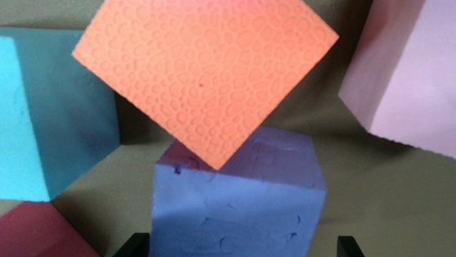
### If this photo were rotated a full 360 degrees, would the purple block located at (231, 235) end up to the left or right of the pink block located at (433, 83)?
left

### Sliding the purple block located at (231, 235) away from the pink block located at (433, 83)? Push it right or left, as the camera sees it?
left

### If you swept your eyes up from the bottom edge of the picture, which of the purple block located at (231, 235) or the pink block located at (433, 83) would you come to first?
the purple block

